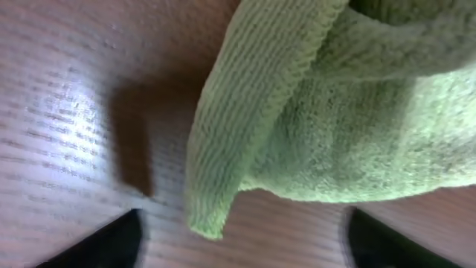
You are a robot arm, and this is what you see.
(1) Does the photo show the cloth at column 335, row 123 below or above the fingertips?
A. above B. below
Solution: A
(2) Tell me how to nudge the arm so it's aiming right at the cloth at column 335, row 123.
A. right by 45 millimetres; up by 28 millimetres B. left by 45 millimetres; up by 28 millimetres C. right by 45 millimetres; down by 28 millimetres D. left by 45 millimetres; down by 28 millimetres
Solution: A
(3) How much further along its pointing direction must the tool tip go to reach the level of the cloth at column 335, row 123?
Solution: 31 millimetres.
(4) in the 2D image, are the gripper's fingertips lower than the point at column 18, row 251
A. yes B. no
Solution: B
